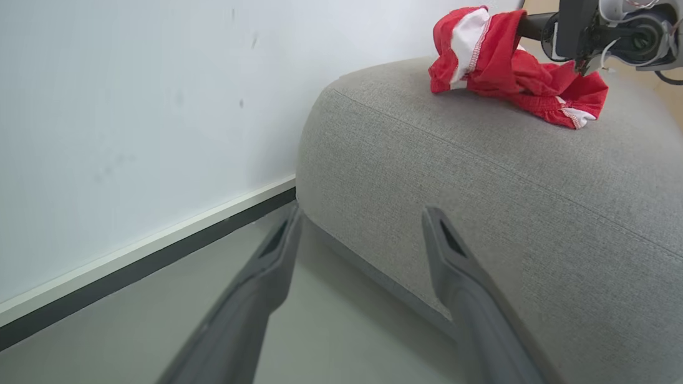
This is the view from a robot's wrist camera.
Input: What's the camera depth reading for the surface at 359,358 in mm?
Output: 437
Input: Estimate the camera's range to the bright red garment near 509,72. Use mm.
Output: 318
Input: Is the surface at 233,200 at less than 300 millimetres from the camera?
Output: Nope
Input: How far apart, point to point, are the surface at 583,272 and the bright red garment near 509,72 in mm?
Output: 219
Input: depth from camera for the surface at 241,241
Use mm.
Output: 582
